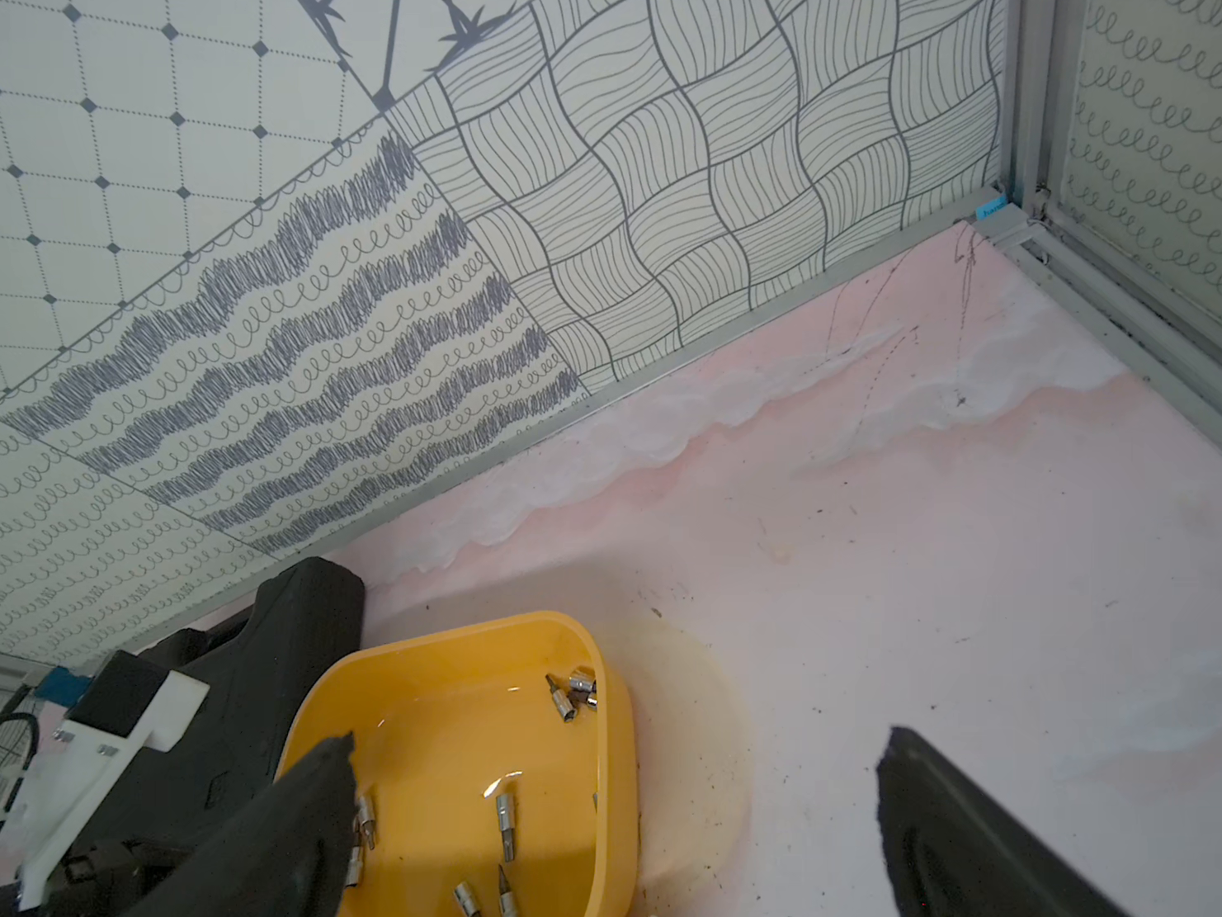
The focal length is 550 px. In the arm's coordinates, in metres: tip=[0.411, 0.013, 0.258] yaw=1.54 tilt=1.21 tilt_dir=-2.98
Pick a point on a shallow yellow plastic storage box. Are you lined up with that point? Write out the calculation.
Shallow yellow plastic storage box: pixel (444, 706)
Where the gripper would land, going straight down: (842, 882)
Error right in the picture ≈ -0.253 m
Error up in the picture ≈ 0.100 m
Picture right, in the arm's axes = (cos(yaw), sin(yaw)) = (cos(1.54), sin(1.54)) = (0.031, 1.000)
Picture up, in the arm's axes = (-sin(yaw), cos(yaw)) = (-1.000, 0.031)
Move = error right × picture right + error up × picture up = -0.253 × (0.031, 1.000) + 0.100 × (-1.000, 0.031) = (-0.108, -0.250) m
New position = tip + move = (0.411, 0.013) + (-0.108, -0.250) = (0.303, -0.237) m
Distance to move = √((-0.108)² + (-0.250)²) = 0.272 m
Lined up (within 0.02 m)? 0.272 ≥ 0.02, so no
